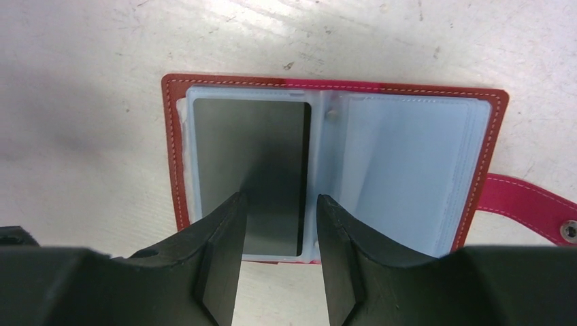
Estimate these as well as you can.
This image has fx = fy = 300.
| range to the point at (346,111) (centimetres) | 13.7 |
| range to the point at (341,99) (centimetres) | 13.6 |
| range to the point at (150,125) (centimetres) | 14.9 |
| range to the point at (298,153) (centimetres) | 14.2 |
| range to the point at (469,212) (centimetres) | 15.1 |
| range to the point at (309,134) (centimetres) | 13.9 |
